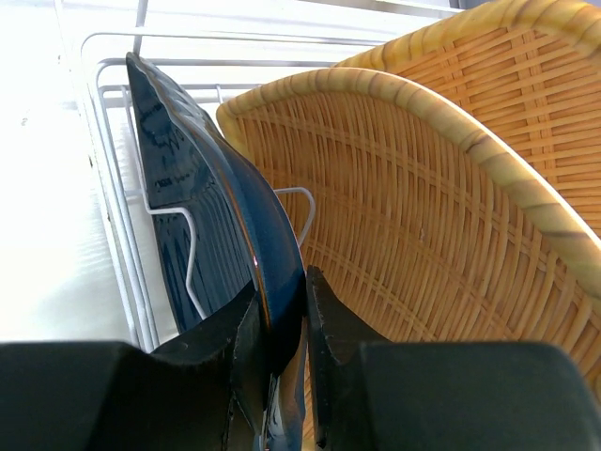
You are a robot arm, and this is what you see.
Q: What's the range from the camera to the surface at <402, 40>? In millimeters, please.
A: The distance from the camera to the surface at <402, 40> is 183 mm.
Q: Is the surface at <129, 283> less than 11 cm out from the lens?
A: no
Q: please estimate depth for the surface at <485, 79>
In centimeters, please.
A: Seen from the camera, the surface at <485, 79> lies at a depth of 16.8 cm.
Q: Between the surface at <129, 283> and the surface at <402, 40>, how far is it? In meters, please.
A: The surface at <129, 283> lies at a distance from the surface at <402, 40> of about 0.215 m.
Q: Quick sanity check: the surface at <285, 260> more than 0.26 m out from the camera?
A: no
